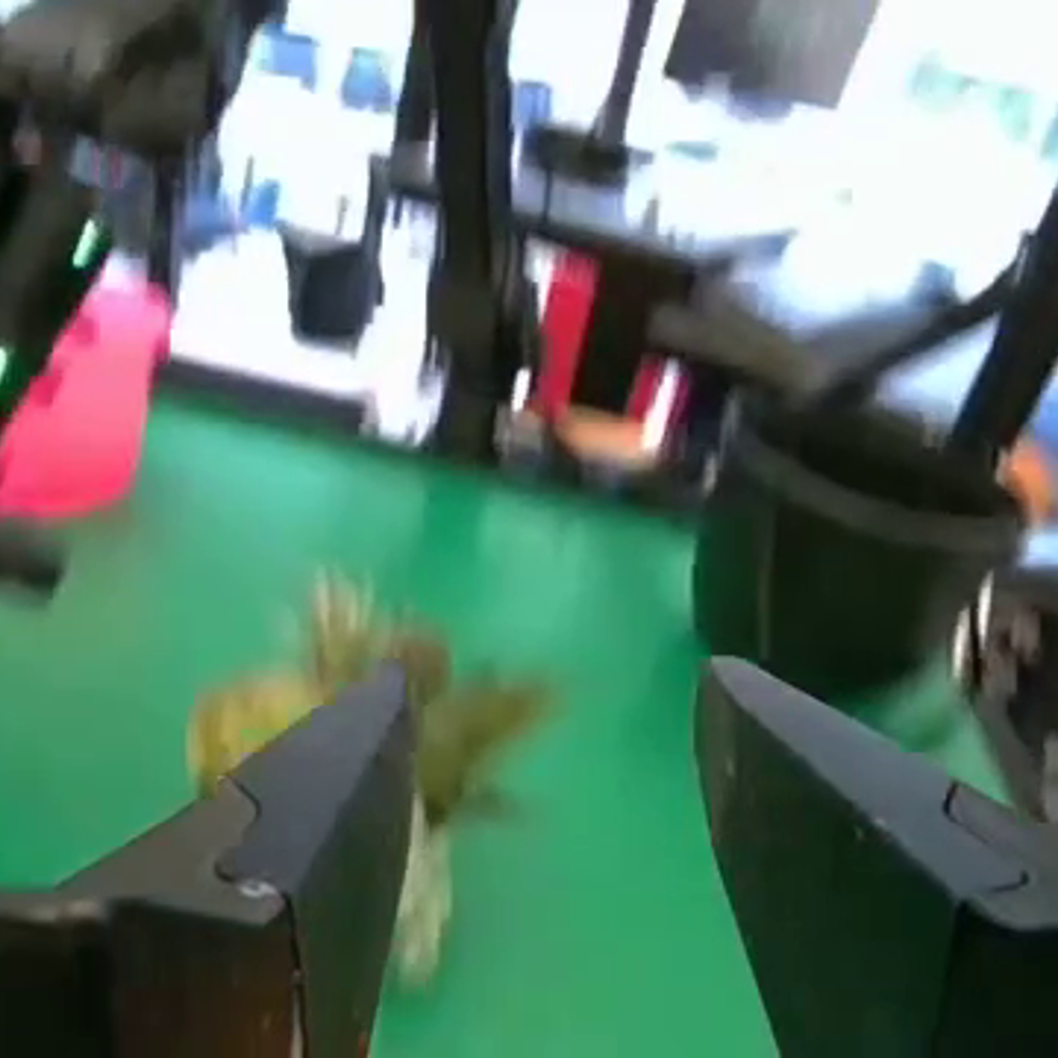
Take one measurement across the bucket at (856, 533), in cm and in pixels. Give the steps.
Physical size ≈ 14.3 cm
Edges: (712, 495), (967, 602)
Size in pixels = √((967 - 712)² + (602 - 495)²) = 277 px
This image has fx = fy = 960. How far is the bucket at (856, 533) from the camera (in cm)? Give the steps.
Distance from the camera = focal length · physical size / size in pixels = 960 · 14.3 / 277 = 49.6 cm
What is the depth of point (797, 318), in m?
1.009
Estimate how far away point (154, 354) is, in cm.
59.4
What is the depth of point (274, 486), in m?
0.678
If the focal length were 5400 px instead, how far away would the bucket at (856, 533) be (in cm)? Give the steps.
Distance from the camera = focal length · physical size / size in pixels = 5400 · 14.3 / 277 = 278.8 cm
